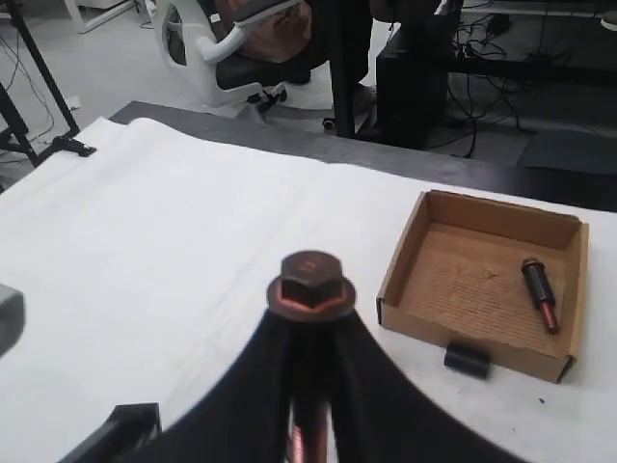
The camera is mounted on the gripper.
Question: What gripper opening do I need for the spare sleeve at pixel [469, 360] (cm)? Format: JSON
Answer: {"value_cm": 2.0}

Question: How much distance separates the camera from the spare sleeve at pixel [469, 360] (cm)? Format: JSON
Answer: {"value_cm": 38.3}

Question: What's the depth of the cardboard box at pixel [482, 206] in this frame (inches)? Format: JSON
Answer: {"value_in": 19.1}

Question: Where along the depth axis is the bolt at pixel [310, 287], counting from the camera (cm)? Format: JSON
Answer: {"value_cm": 10.1}

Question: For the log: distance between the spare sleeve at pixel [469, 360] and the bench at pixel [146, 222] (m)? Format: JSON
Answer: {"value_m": 0.394}

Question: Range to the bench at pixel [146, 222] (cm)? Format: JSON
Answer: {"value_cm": 57.5}

